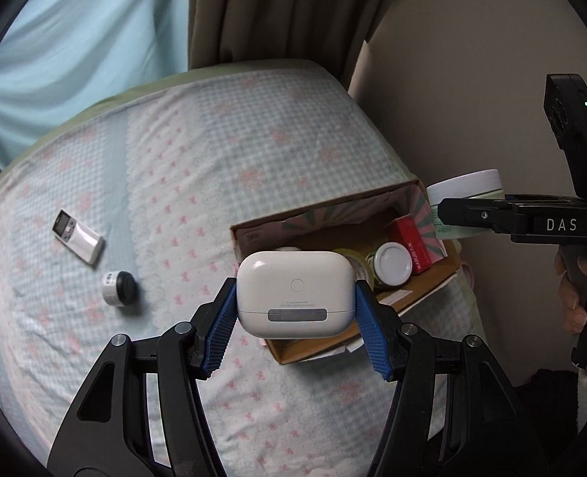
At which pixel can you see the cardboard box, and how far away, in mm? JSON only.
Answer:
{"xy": [427, 289], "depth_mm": 286}

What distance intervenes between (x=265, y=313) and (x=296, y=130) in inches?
17.68

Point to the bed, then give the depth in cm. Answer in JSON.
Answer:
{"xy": [184, 152], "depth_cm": 40.0}

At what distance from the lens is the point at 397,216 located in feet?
1.381

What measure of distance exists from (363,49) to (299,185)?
0.630 m

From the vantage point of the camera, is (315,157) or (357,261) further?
(315,157)

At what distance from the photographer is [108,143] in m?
0.375

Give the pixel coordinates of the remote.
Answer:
(78,236)

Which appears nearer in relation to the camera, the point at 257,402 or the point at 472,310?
the point at 257,402

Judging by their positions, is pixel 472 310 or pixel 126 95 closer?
pixel 472 310

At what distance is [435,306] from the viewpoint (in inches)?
14.90

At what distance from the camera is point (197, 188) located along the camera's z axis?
382mm

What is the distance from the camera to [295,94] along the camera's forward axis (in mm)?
503

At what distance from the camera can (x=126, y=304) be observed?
0.924ft

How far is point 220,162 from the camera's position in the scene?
40.6cm

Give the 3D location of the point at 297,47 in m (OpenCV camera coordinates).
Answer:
(0.010, -0.645, 0.595)

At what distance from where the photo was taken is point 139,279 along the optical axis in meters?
0.318

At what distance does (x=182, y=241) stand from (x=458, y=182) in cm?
37.1

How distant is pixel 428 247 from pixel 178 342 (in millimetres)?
410

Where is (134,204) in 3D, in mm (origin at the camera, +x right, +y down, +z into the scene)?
(-292, -58, 352)
